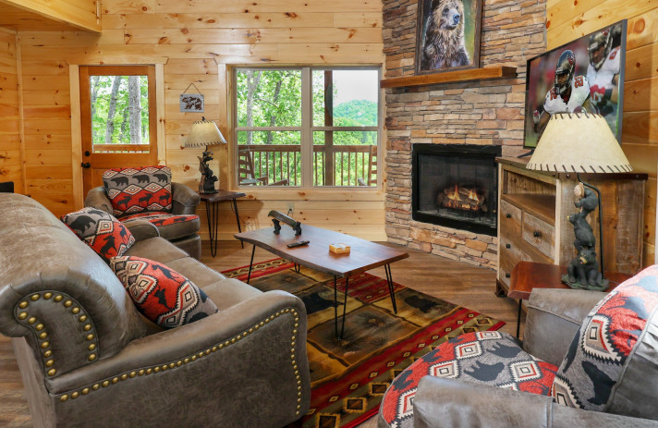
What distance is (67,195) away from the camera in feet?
18.3

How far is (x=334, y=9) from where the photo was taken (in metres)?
5.26

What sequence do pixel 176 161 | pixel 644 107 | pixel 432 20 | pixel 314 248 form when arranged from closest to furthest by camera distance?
pixel 644 107 < pixel 314 248 < pixel 432 20 < pixel 176 161

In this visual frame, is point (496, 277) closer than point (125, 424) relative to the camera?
No

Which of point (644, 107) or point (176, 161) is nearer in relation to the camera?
point (644, 107)

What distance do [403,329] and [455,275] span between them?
1384 millimetres

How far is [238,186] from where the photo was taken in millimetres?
5719

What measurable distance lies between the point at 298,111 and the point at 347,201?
1169 millimetres

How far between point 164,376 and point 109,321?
26 cm

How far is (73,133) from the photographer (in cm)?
548

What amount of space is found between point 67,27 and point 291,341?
480cm

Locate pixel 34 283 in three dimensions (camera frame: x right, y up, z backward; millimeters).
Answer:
(-750, -177, -1268)

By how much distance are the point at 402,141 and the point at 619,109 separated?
290 centimetres

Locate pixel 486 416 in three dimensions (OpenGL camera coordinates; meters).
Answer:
(0.35, -0.46, -1.09)

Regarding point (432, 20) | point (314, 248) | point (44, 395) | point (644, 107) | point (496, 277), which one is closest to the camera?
point (44, 395)

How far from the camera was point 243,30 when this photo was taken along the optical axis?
5.37 meters

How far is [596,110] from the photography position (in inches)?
102

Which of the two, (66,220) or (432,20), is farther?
(432,20)

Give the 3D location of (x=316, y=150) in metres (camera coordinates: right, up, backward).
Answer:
(-0.14, 0.73, -5.64)

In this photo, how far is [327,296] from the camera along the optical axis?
11.8ft

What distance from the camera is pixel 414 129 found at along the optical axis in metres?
5.06

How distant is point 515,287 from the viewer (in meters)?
2.14

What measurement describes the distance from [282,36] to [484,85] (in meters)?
2.26
